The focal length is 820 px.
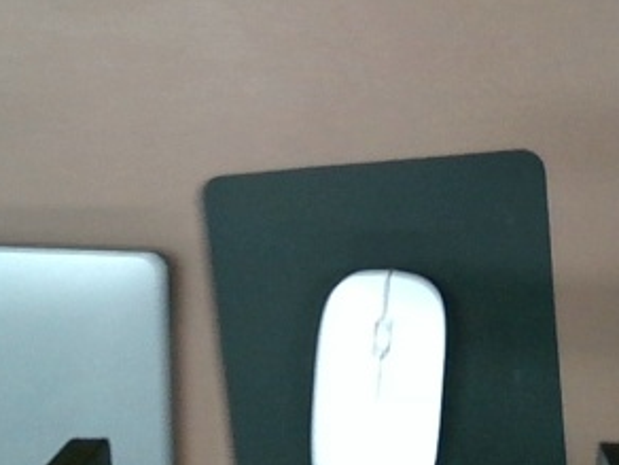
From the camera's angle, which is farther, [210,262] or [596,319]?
[210,262]

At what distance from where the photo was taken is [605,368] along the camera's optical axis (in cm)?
38.0

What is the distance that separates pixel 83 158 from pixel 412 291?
171mm

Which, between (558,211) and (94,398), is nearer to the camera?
(558,211)

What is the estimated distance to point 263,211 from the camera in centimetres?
39.6

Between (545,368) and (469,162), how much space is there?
0.105 m

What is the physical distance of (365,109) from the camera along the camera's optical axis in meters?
0.380

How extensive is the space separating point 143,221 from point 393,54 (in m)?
0.145

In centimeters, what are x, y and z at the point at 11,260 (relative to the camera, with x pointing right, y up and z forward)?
(-13.9, -1.2, 40.8)

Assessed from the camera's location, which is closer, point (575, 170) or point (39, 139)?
point (575, 170)

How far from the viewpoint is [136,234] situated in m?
0.410

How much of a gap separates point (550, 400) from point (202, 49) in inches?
9.19

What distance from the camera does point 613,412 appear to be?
383 mm

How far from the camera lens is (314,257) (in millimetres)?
396

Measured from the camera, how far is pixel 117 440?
1.367 feet

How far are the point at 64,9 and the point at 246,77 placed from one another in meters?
0.093

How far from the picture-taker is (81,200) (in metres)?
0.411

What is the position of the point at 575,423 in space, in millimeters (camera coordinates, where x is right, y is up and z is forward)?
(127, -91, 387)

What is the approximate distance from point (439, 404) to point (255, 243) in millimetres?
118

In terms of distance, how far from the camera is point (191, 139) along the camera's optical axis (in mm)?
397

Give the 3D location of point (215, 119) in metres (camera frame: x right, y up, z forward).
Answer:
(-0.044, 0.054, 0.393)
